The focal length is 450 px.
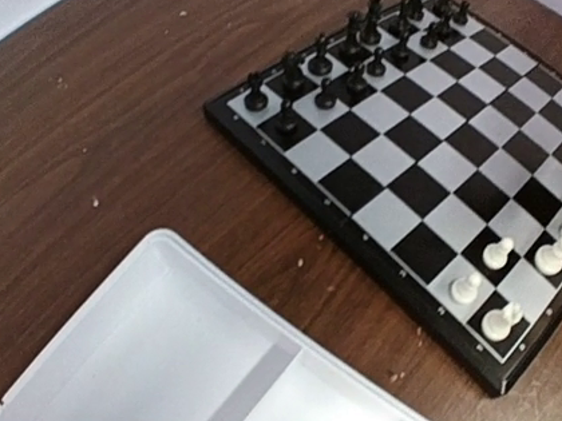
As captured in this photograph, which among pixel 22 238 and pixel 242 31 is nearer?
pixel 22 238

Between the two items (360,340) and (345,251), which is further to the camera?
(345,251)

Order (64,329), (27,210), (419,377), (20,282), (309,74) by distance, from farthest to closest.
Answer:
(309,74) → (27,210) → (20,282) → (419,377) → (64,329)

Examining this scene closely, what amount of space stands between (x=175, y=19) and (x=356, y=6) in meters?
0.180

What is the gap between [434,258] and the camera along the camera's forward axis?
10.20 inches

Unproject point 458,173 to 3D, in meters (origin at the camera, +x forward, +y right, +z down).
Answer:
(0.291, 0.121, -0.027)

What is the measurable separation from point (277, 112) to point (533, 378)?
250 millimetres

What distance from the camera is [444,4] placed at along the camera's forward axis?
0.389m

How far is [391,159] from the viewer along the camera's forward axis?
0.297 m

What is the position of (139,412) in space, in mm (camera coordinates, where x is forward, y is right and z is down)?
(228, -81, 113)

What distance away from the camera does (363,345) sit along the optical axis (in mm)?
249

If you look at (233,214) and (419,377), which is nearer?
(419,377)

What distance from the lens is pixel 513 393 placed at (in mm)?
229

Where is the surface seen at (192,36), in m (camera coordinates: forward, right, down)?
(0.396, -0.084, -0.163)

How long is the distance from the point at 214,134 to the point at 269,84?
56 millimetres

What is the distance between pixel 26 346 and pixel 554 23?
0.594 m

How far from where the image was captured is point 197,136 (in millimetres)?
332

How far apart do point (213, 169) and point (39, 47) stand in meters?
0.266

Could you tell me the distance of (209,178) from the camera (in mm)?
312

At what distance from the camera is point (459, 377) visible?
0.236m

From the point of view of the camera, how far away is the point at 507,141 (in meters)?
0.306

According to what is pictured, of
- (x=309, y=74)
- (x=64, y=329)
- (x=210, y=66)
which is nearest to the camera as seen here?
(x=64, y=329)

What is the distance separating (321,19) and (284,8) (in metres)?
0.040
